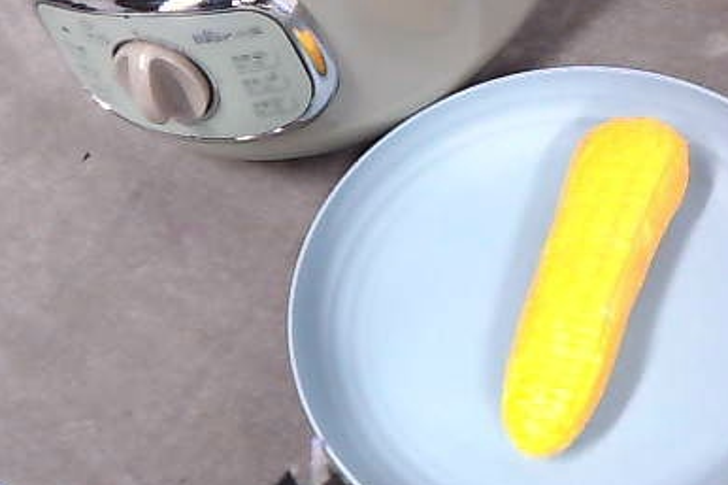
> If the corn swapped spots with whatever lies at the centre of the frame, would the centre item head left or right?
right
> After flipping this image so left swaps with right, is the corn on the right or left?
left
